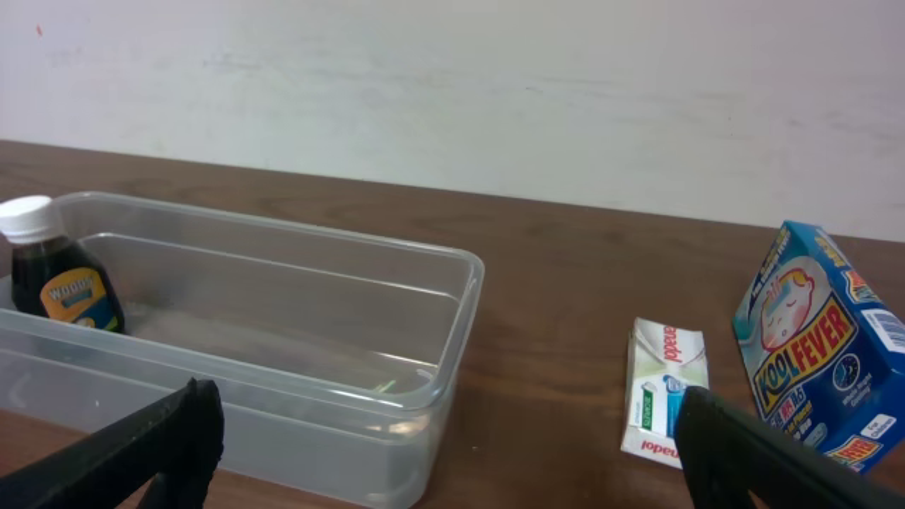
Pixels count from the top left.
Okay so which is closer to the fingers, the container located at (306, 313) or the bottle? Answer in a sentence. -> Pretty sure it's the container.
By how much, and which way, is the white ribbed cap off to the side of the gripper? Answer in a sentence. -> I'd say 25.9 cm to the left.
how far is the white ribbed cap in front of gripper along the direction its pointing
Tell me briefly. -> The white ribbed cap: 19.0 cm.
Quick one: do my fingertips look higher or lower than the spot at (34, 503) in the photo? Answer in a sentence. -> The fingertips are higher in the photo.
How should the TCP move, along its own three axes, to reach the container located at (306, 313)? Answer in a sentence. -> Move 11.0 cm to the left, 11.6 cm down and 22.6 cm forward.
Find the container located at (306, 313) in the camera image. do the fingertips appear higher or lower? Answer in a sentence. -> The fingertips are lower in the camera image.
